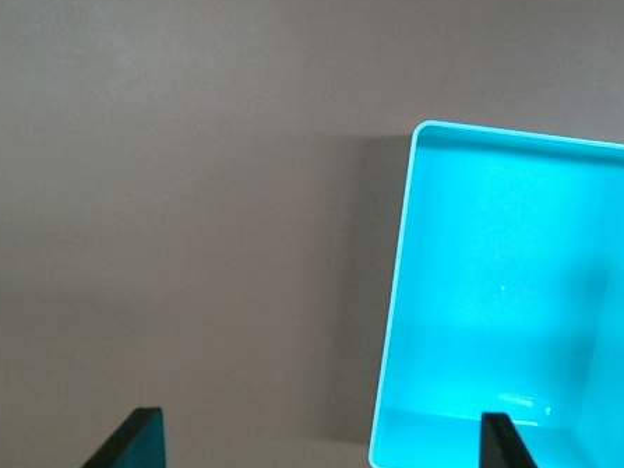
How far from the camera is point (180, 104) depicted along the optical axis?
0.562m

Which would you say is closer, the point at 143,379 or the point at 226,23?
the point at 226,23

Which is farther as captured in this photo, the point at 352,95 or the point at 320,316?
the point at 320,316

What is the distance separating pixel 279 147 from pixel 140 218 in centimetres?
16.6

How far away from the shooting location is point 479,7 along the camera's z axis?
51.3cm

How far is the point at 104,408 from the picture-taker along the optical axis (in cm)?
62.6

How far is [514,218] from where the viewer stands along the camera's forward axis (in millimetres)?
540

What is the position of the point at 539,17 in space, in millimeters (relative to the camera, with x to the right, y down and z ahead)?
(224, -213, 508)

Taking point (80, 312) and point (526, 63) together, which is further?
point (80, 312)

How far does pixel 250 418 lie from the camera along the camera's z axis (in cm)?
60.9

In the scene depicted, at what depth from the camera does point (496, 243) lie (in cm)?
54.6

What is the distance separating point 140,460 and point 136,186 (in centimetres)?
47.5

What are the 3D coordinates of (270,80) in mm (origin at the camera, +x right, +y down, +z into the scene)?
(-41, -155, 548)

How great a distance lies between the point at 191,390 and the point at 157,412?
0.483 metres

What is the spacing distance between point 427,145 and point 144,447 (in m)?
0.452

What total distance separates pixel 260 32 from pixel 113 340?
0.363m

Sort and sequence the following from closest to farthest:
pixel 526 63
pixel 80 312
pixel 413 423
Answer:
pixel 526 63 < pixel 413 423 < pixel 80 312

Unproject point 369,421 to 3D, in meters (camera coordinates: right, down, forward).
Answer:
(0.064, 0.206, 0.594)

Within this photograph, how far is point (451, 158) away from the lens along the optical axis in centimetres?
53.8

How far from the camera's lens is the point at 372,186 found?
0.553 m

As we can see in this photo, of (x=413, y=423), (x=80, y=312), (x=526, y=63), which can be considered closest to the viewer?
(x=526, y=63)

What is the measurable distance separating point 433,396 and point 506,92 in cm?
32.9

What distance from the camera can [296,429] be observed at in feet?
1.985
